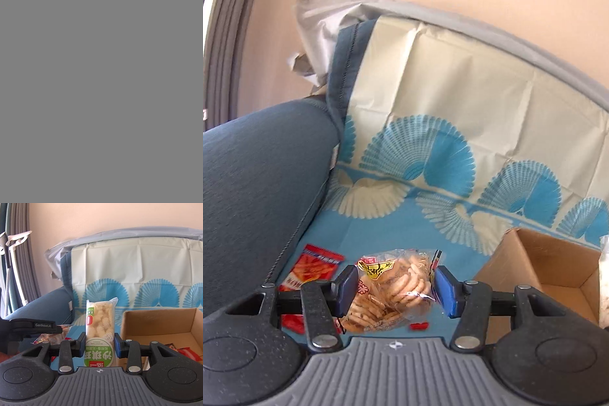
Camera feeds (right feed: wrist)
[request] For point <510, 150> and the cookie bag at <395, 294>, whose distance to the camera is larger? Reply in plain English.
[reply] Point <510, 150> is further.
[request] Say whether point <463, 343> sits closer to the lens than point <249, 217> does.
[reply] yes
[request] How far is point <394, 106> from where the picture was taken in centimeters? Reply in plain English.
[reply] I'd say 48.9 centimetres.
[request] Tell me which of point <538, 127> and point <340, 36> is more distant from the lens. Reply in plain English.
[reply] I think point <538, 127>.
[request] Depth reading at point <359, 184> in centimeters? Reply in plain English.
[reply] I'd estimate 54.0 centimetres.
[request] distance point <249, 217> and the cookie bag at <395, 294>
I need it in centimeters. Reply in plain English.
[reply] Straight line: 16.2 centimetres.
